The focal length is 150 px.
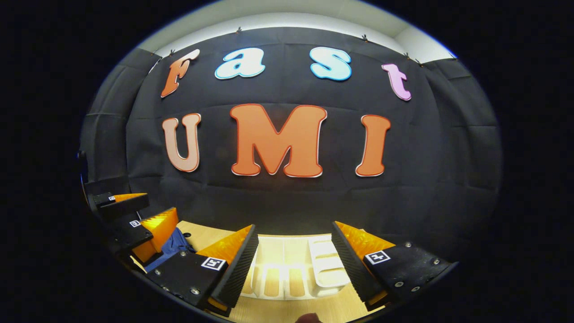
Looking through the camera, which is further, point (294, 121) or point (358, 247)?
point (294, 121)

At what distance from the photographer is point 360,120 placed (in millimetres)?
507

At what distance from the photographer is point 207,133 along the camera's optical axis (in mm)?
531

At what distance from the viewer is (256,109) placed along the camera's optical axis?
50.4cm

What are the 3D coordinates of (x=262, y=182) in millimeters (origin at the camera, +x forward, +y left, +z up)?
(559, 101, -78)

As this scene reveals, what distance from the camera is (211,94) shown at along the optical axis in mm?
506

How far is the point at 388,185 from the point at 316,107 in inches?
20.19

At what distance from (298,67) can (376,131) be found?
457 millimetres

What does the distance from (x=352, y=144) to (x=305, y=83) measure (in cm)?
33.8

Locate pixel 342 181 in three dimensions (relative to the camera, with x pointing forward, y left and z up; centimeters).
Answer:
(55.1, -22.1, -7.6)

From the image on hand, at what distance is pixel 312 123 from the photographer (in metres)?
0.508

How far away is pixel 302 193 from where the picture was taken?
56.5cm

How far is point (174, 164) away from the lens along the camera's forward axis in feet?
1.788

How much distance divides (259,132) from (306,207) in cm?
39.6

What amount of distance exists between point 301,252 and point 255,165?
397 millimetres

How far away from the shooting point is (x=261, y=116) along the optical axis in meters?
0.507

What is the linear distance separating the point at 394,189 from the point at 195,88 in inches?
44.94

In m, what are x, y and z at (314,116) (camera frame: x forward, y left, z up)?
(0.504, -0.099, 0.207)

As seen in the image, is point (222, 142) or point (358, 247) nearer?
point (358, 247)

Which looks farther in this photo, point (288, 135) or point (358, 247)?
point (288, 135)

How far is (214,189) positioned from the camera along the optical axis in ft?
1.888
